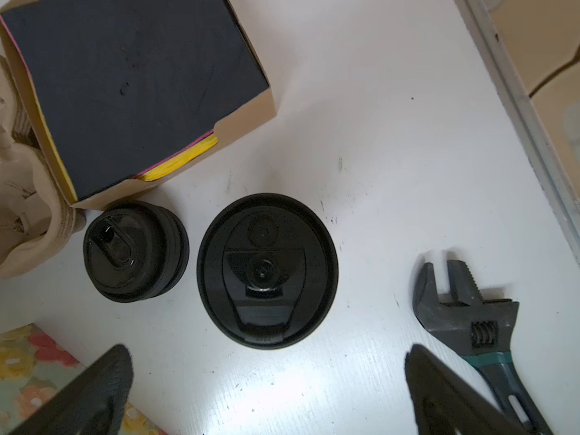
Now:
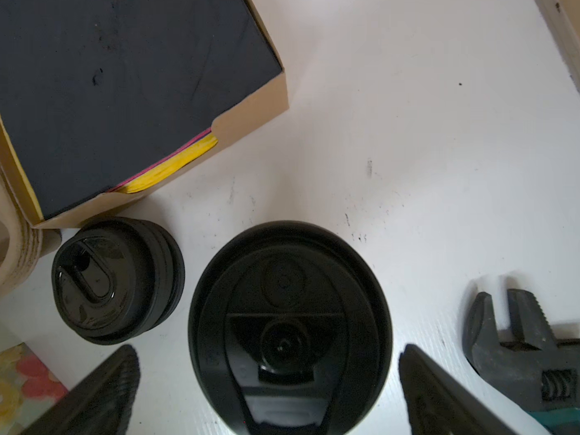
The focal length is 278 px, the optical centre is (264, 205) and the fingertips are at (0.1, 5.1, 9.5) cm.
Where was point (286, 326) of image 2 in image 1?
[264, 259]
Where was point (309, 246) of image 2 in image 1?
[280, 207]
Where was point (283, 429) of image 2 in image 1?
[261, 327]
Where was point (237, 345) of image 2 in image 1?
[231, 273]
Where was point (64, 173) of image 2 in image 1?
[95, 163]
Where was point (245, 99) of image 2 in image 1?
[240, 107]
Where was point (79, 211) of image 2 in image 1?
[107, 194]
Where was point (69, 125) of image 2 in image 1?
[100, 126]
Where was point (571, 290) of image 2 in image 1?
[497, 261]
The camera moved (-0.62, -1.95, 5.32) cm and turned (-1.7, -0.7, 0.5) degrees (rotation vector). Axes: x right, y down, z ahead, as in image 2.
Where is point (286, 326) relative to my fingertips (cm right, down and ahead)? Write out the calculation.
Same point in image 1: (264, 259)
Lens distortion: small
Without the rotation = (264, 259) rotated by (1.7, 0.7, -0.5) degrees = (268, 250)
Parallax in y = 250 − 326 = -76 px
Pixels from centre = 250 − 205 = 45 px
Depth = (focal length × move down − pixels from centre × move ahead) / parallax = (278 × (-1.95) − 45 × 5.32) / (-76) = (-542.1 − 239.4) / (-76) = -781.5 / (-76) = 10.3 cm
Right of the camera ≈ 0.8 cm
Down from the camera ≈ 4.2 cm
From the fingertips = (right, down, depth) − fingertips = (0.8, 4.2, 10.3) − (0.1, 5.1, 9.5) = (0.7, -0.9, 0.8) cm
Would the fingertips close on that exact spot? maybe
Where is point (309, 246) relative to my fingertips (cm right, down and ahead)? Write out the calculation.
Same point in image 1: (280, 207)
Lens distortion: small
Without the rotation = (280, 207) rotated by (1.7, 0.7, -0.5) degrees = (283, 199)
Parallax in y = 199 − 246 = -47 px
Pixels from centre = 199 − 205 = -6 px
Depth = (focal length × move down − pixels from centre × move ahead) / parallax = (278 × (-1.95) − (-6) × 5.32) / (-47) = (-542.1 − (-31.92)) / (-47) = -510.18 / (-47) = 10.9 cm
Right of the camera = (x − centre x) × depth / focal length = (309 − 264) × 10.9 / 278 = 1.8 cm
Down from the camera = (y − centre y) × depth / focal length = (246 − 205) × 10.9 / 278 = 1.6 cm
From the fingertips = (right, down, depth) − fingertips = (1.8, 1.6, 10.9) − (0.1, 5.1, 9.5) = (1.7, -3.5, 1.4) cm
Would the fingertips close on that exact spot? no
